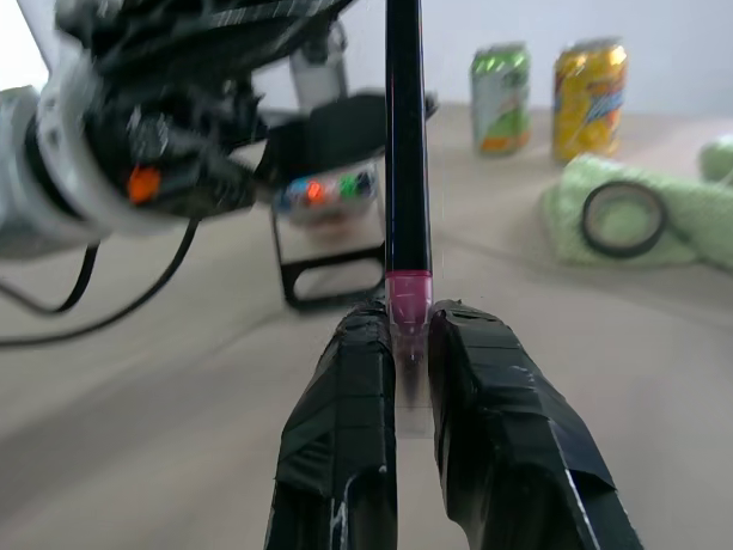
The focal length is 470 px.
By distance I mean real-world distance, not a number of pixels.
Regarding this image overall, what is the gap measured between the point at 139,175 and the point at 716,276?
308 millimetres

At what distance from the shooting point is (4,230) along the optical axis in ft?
0.585

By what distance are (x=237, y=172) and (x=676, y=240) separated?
262 millimetres

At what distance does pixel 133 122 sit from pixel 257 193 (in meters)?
0.050

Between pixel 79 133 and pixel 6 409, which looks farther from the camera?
pixel 6 409

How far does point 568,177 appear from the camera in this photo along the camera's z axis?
13.61 inches

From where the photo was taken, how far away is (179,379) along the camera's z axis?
281mm

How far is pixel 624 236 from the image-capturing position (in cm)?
29.3

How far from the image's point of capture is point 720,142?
0.321m

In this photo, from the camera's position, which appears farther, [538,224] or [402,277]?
[538,224]

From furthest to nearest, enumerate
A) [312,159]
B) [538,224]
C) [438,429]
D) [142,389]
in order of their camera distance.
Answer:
1. [538,224]
2. [142,389]
3. [312,159]
4. [438,429]

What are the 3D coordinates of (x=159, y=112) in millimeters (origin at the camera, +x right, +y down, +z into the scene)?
(-68, -53, 154)

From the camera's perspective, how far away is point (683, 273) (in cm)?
28.5

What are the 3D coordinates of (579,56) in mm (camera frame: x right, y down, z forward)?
(180, -184, 399)

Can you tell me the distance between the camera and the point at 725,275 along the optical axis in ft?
0.906

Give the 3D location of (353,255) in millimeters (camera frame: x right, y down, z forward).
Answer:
(-9, -13, 312)

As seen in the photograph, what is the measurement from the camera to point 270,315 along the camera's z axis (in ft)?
1.059

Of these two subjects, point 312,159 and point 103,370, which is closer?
point 312,159

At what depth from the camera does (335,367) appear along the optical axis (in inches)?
2.74

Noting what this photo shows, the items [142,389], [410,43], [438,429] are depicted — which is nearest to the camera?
[438,429]

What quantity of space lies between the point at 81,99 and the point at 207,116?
0.134 ft

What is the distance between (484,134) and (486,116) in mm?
18
